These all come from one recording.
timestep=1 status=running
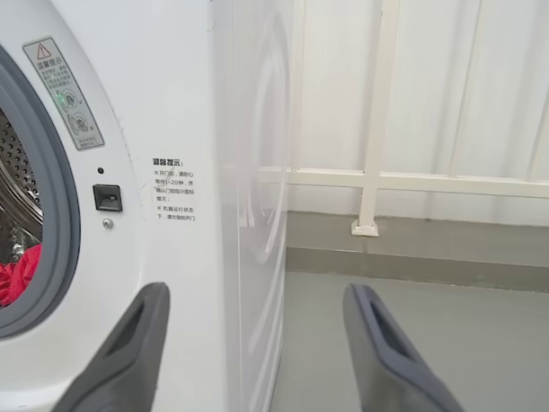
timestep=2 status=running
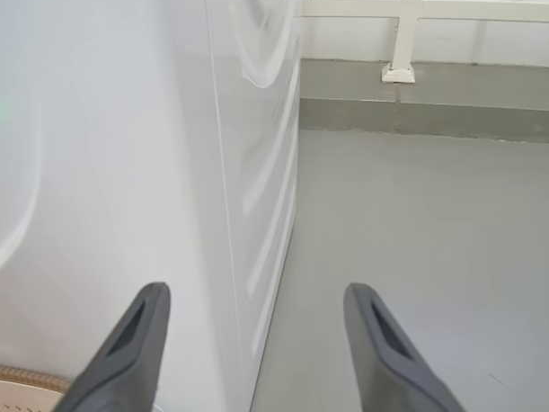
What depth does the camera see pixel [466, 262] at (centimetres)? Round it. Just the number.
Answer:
64
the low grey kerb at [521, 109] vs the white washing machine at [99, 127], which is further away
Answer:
low grey kerb
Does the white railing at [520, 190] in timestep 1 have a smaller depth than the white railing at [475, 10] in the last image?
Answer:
No.
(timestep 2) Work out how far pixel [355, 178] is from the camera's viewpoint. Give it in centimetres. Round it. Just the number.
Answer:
79
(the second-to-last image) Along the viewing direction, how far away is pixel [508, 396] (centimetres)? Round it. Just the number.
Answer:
74
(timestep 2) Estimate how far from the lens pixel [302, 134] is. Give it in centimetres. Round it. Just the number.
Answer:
92
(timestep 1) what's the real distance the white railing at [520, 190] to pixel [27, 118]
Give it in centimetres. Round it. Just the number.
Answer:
105
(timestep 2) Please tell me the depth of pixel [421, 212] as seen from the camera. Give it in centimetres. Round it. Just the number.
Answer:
73
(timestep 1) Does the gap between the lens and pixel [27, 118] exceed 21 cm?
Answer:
Yes.
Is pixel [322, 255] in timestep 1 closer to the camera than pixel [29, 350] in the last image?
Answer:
No.
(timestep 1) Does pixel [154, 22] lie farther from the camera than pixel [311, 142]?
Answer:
No.
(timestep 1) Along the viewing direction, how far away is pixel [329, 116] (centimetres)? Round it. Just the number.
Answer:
111
